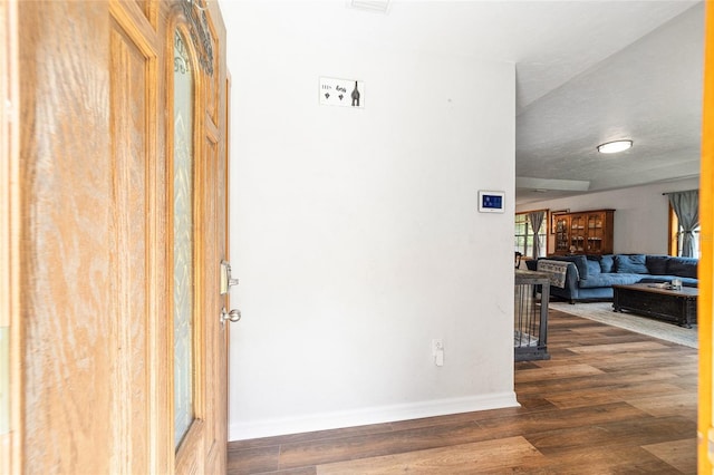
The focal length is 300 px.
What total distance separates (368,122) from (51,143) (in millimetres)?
1818

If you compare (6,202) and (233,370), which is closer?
(6,202)

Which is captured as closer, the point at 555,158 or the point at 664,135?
the point at 664,135

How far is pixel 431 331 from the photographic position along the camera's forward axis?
2.05 m

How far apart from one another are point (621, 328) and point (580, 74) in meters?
3.57

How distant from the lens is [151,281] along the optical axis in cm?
54

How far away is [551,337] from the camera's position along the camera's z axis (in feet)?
12.3

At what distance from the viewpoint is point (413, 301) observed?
2029 mm

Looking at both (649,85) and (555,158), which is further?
(555,158)

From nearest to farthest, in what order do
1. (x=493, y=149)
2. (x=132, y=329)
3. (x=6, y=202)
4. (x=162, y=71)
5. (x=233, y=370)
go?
(x=6, y=202) < (x=132, y=329) < (x=162, y=71) < (x=233, y=370) < (x=493, y=149)

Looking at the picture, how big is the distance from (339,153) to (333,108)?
0.93 ft

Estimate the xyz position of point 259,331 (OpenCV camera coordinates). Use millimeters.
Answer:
(-596, 576, 1831)

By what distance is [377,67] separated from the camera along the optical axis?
197cm

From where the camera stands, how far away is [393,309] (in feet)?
6.57

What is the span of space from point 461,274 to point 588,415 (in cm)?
129

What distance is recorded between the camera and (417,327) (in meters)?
2.03

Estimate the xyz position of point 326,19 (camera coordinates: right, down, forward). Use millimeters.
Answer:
(-176, -1253, 1723)

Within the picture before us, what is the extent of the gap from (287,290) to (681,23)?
293cm

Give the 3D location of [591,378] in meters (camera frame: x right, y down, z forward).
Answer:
(2.04, 1.23, 2.61)

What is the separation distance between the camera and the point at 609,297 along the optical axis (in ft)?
19.5

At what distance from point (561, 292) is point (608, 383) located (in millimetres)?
3841

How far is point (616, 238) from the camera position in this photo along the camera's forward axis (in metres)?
7.79

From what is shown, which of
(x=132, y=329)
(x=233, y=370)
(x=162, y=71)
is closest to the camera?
(x=132, y=329)
